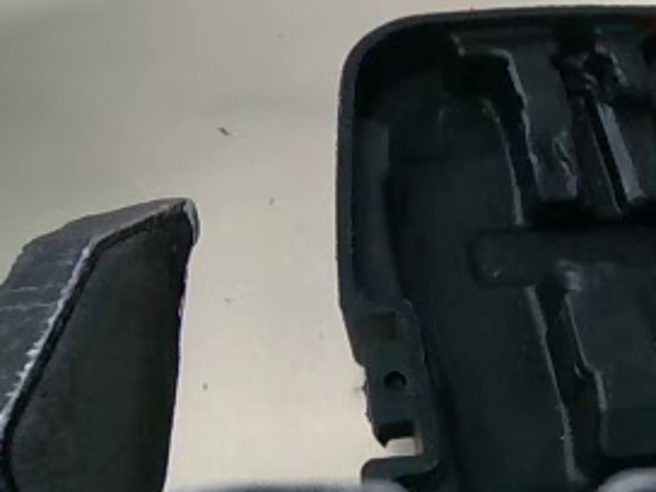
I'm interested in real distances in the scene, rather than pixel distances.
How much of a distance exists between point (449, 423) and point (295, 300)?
56mm

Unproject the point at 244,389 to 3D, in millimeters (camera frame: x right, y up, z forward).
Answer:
(-20, -34, 235)

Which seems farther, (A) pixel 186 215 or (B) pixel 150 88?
(B) pixel 150 88

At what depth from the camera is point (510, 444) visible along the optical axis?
0.699 ft

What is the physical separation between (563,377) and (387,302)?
46 mm

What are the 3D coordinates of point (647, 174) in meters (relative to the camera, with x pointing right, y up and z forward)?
(0.086, 0.019, 0.250)

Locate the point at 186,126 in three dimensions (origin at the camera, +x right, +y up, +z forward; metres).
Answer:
(-0.042, 0.036, 0.289)

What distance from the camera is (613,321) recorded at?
8.66 inches

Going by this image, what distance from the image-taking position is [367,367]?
0.685 feet

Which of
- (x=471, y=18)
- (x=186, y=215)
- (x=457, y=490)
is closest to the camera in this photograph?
(x=186, y=215)

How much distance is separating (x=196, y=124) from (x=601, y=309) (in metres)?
0.135

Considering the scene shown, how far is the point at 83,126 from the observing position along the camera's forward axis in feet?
0.948

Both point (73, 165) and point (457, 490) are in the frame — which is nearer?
point (457, 490)

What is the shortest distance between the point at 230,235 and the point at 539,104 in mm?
93

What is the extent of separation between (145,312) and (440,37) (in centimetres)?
20.9

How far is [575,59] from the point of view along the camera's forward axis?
278 mm

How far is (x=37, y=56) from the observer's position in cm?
30.8

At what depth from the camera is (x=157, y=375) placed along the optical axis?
88 millimetres

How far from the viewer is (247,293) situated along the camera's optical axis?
0.829ft

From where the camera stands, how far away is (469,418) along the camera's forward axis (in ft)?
0.714

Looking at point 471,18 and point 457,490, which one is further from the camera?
point 471,18

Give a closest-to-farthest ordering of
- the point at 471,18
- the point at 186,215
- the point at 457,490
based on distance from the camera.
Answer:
the point at 186,215
the point at 457,490
the point at 471,18

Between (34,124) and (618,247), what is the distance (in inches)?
6.79
